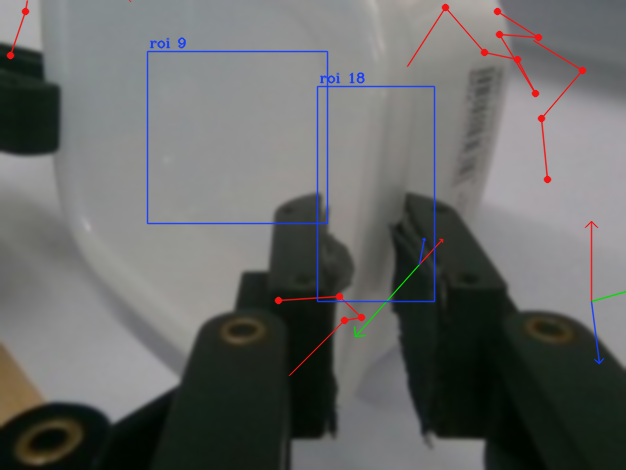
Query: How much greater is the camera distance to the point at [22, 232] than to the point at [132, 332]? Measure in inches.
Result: My estimate is 2.2 inches.
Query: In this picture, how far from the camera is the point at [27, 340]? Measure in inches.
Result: Somewhere near 9.5 inches.
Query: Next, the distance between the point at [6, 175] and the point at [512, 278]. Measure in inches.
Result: Around 10.6 inches, point to point.
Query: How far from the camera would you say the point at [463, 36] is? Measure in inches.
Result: It's about 4.8 inches away.
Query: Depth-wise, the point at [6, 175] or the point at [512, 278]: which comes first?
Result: The point at [512, 278] is in front.
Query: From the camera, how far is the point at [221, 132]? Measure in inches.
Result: Depth: 5.5 inches.
